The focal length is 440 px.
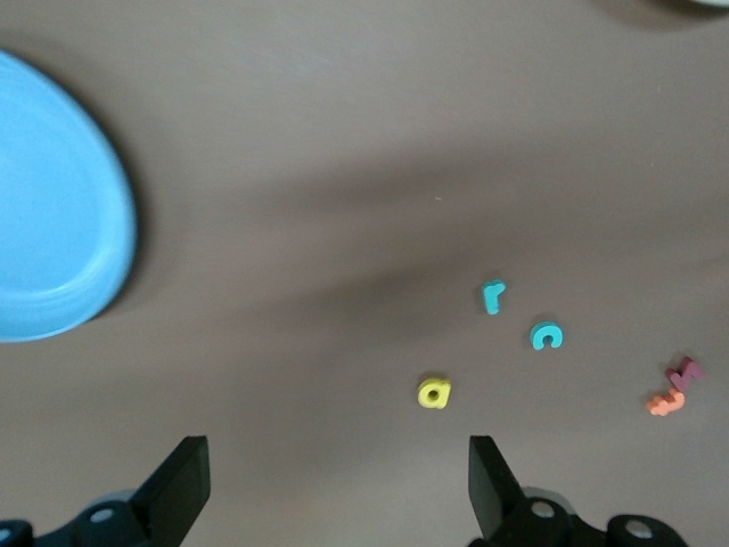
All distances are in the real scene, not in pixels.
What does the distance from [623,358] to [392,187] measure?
0.25 m

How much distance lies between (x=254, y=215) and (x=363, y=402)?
18.3 centimetres

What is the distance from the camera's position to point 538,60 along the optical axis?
292 millimetres

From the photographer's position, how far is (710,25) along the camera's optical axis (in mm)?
289

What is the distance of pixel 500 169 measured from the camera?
317mm

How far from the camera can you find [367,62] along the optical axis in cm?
28.8

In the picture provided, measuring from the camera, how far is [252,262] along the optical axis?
333 millimetres

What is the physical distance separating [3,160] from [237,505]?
13.47 inches

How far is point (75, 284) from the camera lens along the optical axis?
0.32 metres

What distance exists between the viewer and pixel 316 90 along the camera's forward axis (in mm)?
293

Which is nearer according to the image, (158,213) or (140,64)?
(140,64)

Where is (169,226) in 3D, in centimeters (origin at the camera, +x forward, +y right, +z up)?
(32.0, -14.5, 3.8)

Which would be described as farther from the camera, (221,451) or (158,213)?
(221,451)

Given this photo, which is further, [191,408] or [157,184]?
[191,408]

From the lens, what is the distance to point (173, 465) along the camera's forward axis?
127 mm

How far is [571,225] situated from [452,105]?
0.13m

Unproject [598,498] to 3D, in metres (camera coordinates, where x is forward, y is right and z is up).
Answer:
(0.438, 0.231, -0.220)
